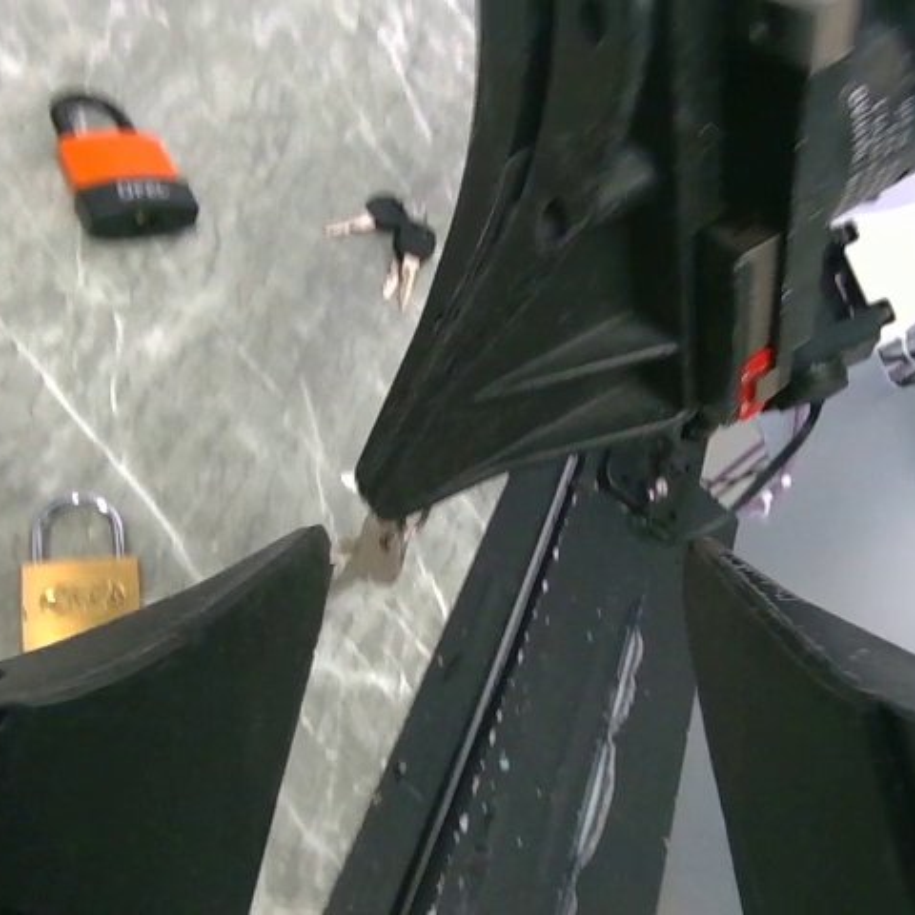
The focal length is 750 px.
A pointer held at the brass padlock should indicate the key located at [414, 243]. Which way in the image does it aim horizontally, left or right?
right
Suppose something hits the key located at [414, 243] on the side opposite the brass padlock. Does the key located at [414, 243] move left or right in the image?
left
